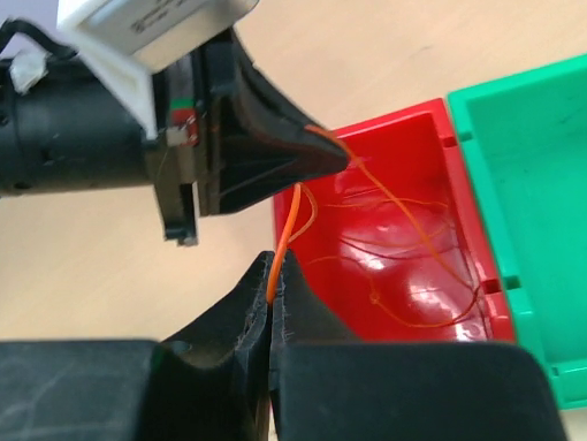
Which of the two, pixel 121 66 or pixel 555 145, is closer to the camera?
pixel 121 66

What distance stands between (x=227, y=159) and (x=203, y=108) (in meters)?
0.057

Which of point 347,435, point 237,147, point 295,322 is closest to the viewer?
point 347,435

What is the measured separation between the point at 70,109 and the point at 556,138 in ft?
0.988

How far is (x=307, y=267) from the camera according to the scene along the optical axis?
32.7 cm

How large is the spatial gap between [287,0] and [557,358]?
0.431 m

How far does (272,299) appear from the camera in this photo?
101 millimetres

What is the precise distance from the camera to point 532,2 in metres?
0.372

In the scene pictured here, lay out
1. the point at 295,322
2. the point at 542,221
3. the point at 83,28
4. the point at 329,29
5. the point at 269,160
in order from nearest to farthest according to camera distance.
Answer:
the point at 295,322 < the point at 83,28 < the point at 269,160 < the point at 542,221 < the point at 329,29

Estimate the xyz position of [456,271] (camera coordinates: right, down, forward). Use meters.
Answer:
(0.110, 0.034, 0.308)

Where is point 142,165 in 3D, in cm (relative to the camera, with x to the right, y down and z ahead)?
(-6.0, -2.2, 18.1)

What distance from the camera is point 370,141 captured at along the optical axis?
300 mm

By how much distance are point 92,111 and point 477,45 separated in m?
0.329

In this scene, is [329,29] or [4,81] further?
[329,29]

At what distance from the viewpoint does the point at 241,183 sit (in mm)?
224

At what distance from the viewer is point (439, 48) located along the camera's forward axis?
1.281 feet

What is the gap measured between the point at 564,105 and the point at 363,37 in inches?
8.29

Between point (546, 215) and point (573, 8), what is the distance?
0.608ft

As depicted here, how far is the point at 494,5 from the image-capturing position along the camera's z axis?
0.386 metres

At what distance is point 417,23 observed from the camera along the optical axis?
16.22 inches

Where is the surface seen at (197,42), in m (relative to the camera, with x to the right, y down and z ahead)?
(-0.026, -0.048, 0.120)

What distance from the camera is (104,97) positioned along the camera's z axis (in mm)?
167
